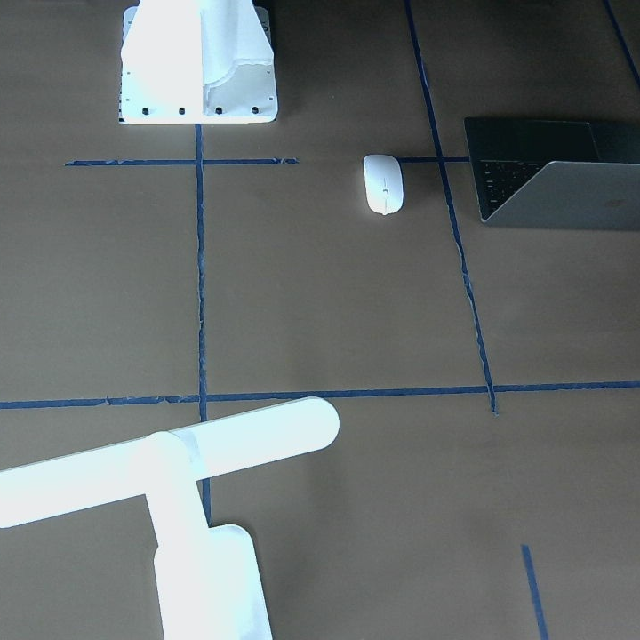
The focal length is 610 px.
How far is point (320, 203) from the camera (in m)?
0.975
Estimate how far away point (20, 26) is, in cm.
110.5
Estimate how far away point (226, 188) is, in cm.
97.5
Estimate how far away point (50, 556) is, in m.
0.748
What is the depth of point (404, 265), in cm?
93.4
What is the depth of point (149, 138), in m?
1.011
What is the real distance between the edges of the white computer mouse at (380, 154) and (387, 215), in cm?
11.0
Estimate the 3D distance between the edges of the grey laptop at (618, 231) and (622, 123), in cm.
23.1
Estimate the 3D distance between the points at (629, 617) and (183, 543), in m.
0.636
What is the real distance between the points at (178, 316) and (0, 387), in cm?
25.9
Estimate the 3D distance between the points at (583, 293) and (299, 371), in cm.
45.6
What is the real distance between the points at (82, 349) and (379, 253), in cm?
46.4
